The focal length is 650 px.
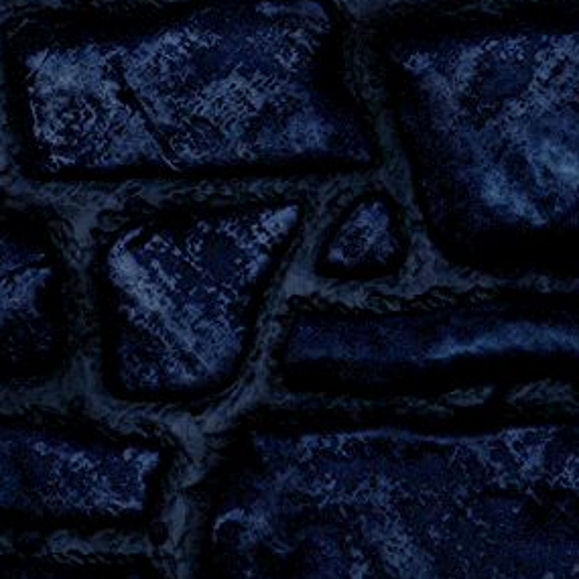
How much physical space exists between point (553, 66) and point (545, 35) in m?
0.07

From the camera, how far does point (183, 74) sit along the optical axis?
1397 mm

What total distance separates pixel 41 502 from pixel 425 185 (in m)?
0.97

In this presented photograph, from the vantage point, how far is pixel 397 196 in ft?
4.35

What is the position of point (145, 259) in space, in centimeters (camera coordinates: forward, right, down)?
(131, -29, -5)

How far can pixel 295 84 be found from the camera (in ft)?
4.54

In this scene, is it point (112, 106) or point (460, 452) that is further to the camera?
point (112, 106)

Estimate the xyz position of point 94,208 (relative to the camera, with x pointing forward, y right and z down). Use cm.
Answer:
(134, -39, -16)

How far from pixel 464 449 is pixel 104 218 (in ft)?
2.76

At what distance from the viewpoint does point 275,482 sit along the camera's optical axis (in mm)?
1201

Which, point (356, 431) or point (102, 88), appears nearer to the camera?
point (356, 431)

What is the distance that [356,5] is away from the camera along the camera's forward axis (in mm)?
1422

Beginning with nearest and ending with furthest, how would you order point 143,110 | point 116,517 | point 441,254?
point 116,517 → point 441,254 → point 143,110

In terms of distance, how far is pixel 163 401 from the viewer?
1243 mm

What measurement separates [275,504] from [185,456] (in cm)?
19

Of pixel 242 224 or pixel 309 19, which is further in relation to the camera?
pixel 309 19

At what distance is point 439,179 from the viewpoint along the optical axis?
52.4 inches

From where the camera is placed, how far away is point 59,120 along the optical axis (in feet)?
4.53

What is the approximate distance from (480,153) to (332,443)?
0.65m

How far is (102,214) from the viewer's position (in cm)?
133

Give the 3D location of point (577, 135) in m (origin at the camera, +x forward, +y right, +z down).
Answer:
(1.34, 0.58, -0.30)

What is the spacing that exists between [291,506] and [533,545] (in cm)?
45

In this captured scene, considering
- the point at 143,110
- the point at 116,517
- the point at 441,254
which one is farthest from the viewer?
the point at 143,110
